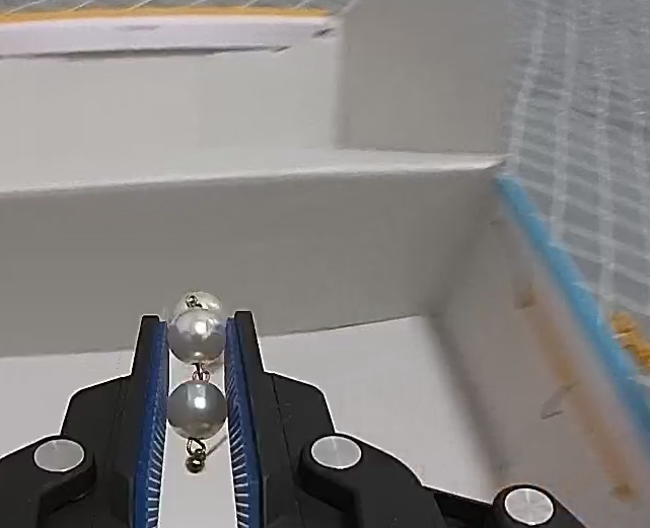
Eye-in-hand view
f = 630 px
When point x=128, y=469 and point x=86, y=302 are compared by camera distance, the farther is point x=86, y=302.
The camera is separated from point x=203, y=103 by 48.2 cm.
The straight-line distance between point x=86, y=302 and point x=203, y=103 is 23.6 cm.
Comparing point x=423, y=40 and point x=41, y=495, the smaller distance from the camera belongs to point x=41, y=495.
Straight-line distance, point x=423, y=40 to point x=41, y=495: 37.9 cm.
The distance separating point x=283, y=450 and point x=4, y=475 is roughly 3.7 cm.
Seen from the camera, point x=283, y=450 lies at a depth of 8.4 cm.
